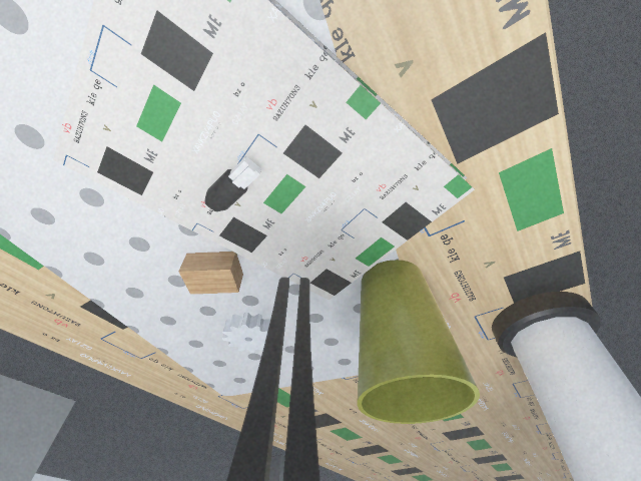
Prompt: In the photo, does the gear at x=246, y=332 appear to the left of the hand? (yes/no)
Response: Yes

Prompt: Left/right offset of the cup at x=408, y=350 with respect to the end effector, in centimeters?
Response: 6.5 centimeters to the right

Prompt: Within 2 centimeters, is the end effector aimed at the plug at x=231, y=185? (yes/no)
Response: No

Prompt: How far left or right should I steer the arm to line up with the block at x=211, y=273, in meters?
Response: 0.074 meters to the left

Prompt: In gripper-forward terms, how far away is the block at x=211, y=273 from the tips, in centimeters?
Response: 7.4 centimeters

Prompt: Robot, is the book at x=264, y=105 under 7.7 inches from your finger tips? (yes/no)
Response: Yes

